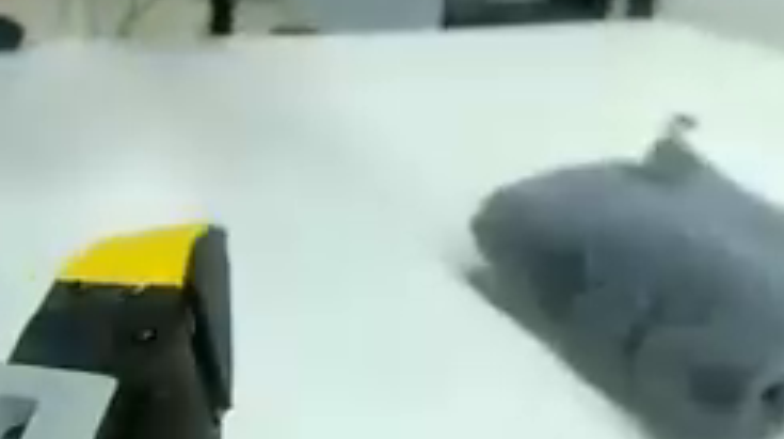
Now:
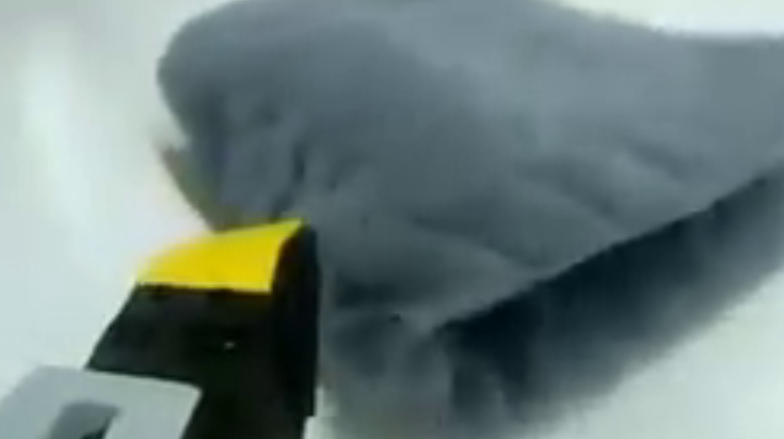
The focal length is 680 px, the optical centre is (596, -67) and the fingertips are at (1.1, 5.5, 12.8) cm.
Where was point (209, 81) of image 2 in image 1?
[543, 244]
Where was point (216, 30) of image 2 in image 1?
[529, 200]
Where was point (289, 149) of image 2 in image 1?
[638, 296]
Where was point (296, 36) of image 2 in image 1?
[611, 215]
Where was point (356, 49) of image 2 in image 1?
[667, 237]
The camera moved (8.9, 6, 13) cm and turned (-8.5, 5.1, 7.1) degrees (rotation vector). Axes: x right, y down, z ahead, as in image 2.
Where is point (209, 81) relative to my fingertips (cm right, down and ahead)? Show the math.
Same point in image 1: (543, 244)
Lens distortion: too large to triangulate
Depth ≈ 18.7 cm
Right of the camera ≈ -12.3 cm
Down from the camera ≈ 4.7 cm
From the fingertips = (right, down, depth) − fingertips = (-12.3, 4.7, 18.7) − (1.1, 5.5, 12.8) = (-13.4, -0.8, 5.9) cm
Would the fingertips close on that exact spot? no
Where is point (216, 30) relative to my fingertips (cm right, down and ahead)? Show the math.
Same point in image 1: (529, 200)
Lens distortion: too large to triangulate
Depth ≈ 20.8 cm
Right of the camera ≈ -13.2 cm
Down from the camera ≈ 3.4 cm
From the fingertips = (right, down, depth) − fingertips = (-13.2, 3.4, 20.8) − (1.1, 5.5, 12.8) = (-14.3, -2.1, 8.0) cm
Would the fingertips close on that exact spot? no
